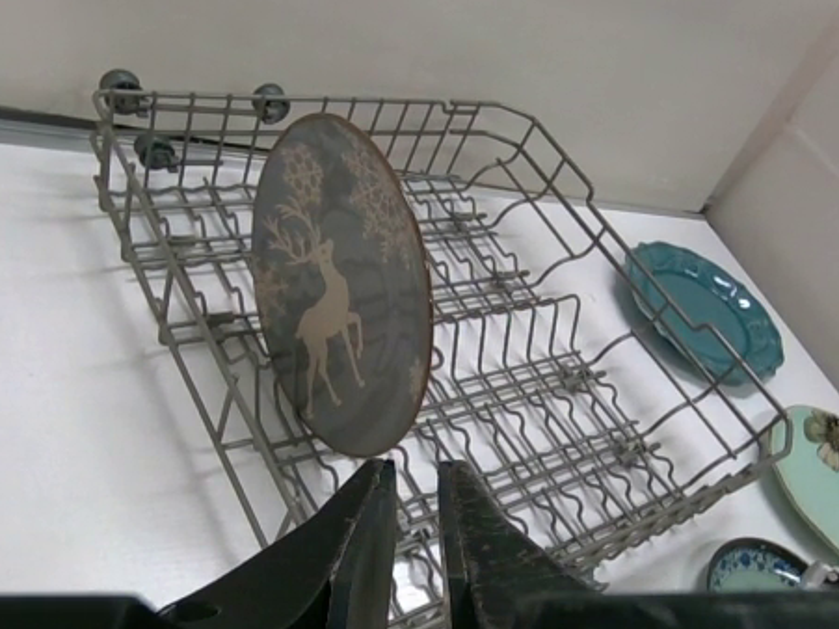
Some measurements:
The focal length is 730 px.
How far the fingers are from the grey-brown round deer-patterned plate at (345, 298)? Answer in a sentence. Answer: The grey-brown round deer-patterned plate sits 29.9 centimeters from the gripper's fingertips.
